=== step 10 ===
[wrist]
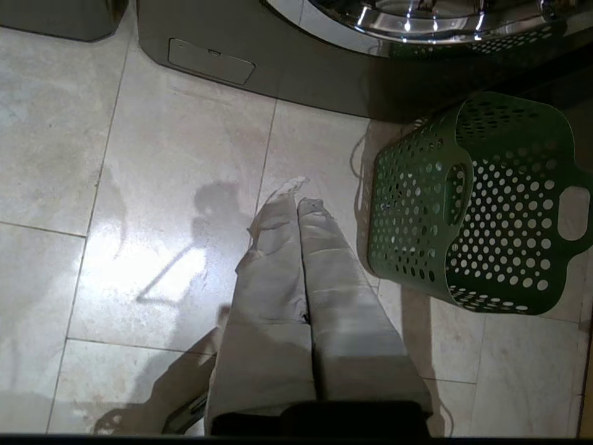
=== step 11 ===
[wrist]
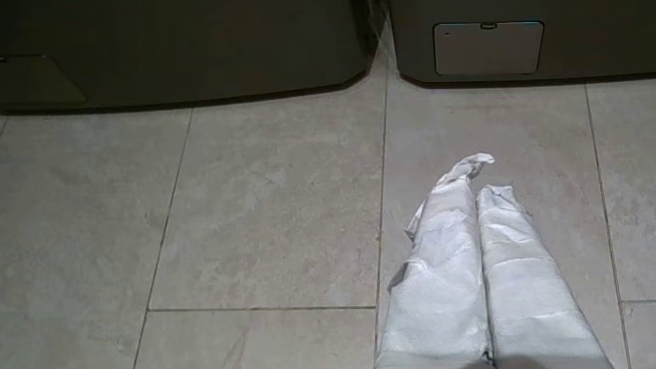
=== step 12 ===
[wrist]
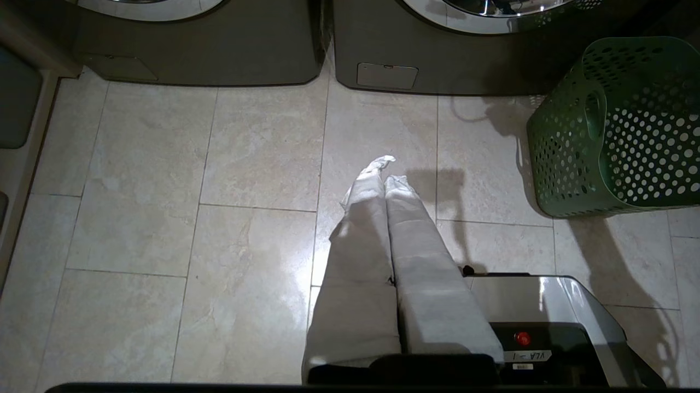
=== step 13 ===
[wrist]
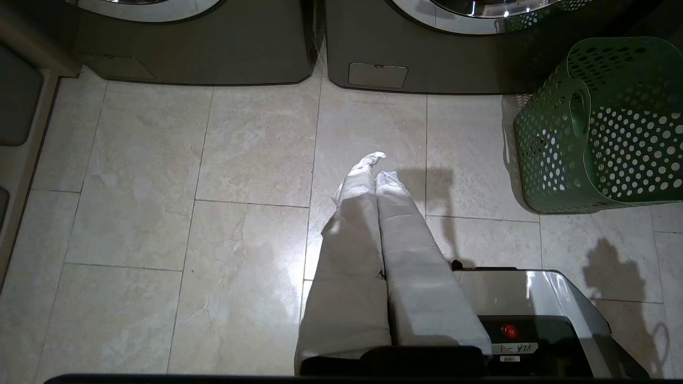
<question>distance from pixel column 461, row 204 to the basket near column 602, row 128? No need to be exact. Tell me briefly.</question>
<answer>Around 18 inches, point to point.</answer>
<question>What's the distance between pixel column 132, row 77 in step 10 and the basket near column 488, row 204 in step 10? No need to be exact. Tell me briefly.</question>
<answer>They're about 33 inches apart.</answer>
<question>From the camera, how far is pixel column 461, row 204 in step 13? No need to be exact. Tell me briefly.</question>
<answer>Around 41 inches.</answer>
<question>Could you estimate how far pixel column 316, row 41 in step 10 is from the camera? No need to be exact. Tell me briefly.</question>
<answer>Approximately 26 inches.</answer>
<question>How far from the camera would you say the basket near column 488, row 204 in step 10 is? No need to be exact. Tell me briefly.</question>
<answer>The camera is 38 inches from the basket near column 488, row 204 in step 10.</answer>
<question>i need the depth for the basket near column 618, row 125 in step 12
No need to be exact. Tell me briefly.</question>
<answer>Maybe 39 inches.</answer>
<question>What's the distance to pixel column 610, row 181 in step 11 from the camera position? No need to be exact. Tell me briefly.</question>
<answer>Roughly 33 inches from the viewpoint.</answer>
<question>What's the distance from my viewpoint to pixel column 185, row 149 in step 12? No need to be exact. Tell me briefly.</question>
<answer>Close to 42 inches.</answer>
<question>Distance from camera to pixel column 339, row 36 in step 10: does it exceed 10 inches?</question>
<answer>Yes</answer>
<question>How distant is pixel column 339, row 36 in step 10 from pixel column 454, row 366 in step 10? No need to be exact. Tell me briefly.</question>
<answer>Estimated: 34 inches.</answer>
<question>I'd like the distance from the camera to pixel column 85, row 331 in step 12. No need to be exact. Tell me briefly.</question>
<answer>About 38 inches from the camera.</answer>
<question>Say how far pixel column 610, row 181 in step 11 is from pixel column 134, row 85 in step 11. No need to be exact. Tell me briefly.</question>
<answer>Estimated: 31 inches.</answer>
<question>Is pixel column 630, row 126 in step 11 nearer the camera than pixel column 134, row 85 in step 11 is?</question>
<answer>Yes</answer>
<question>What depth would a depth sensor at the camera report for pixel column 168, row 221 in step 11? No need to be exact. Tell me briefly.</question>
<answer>I'd say 38 inches.</answer>
